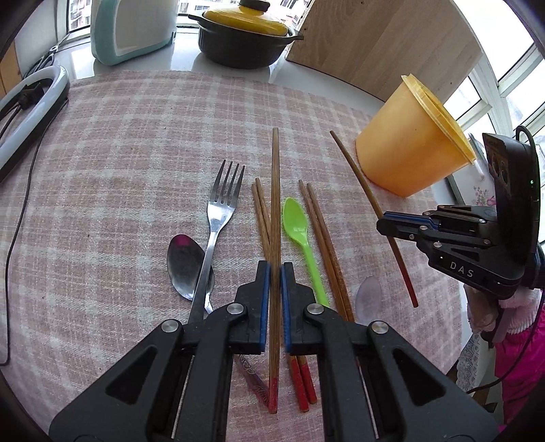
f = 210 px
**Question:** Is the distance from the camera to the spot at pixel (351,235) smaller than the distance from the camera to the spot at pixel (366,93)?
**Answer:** Yep

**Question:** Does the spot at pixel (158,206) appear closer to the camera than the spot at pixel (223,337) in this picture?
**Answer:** Nope

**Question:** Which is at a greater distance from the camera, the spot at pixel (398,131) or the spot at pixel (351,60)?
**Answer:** The spot at pixel (351,60)

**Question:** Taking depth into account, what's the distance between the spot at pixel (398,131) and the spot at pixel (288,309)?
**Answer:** 23.2 centimetres

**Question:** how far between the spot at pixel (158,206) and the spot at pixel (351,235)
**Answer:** 19.5 centimetres

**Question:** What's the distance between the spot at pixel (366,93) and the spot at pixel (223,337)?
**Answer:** 58.1 centimetres

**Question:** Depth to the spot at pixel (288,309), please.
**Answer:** 8.1 centimetres

